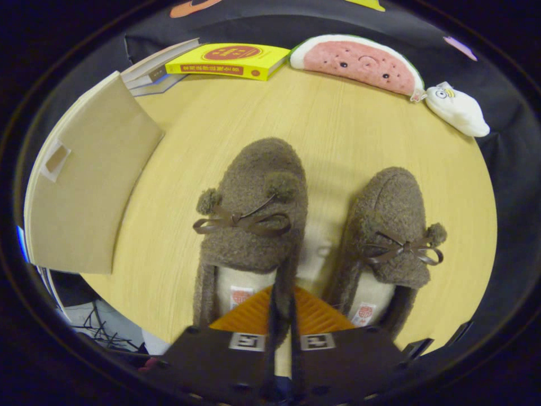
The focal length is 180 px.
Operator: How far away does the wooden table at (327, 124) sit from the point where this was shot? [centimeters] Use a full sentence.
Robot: The camera is separated from the wooden table at (327, 124) by 23.7 centimeters.
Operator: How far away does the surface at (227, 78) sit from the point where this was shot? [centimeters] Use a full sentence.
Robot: The camera is separated from the surface at (227, 78) by 29.7 centimeters.
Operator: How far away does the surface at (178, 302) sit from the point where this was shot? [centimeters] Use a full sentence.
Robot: The camera is separated from the surface at (178, 302) by 15.7 centimeters.
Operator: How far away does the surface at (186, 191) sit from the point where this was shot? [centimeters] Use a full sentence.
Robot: The camera is separated from the surface at (186, 191) by 20.4 centimeters.
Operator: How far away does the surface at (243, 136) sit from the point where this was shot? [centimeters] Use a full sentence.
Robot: The camera is separated from the surface at (243, 136) by 23.0 centimeters.
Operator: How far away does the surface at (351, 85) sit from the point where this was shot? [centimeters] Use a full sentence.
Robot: The camera is separated from the surface at (351, 85) by 28.5 centimeters.
